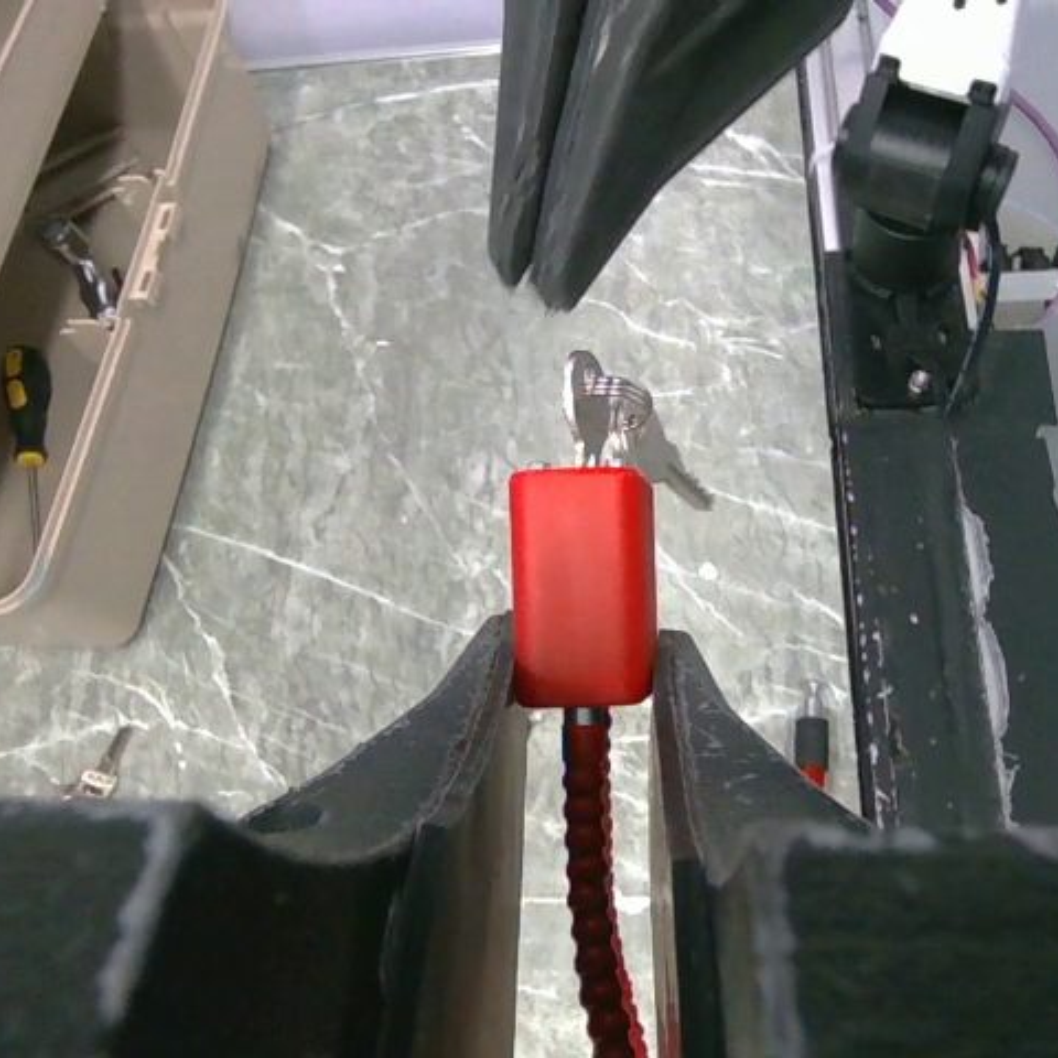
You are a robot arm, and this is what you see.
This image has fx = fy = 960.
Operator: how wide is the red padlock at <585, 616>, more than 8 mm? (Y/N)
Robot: Y
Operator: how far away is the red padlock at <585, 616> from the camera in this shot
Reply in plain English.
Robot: The depth is 119 mm.
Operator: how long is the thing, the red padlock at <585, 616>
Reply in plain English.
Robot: Roughly 30 mm.
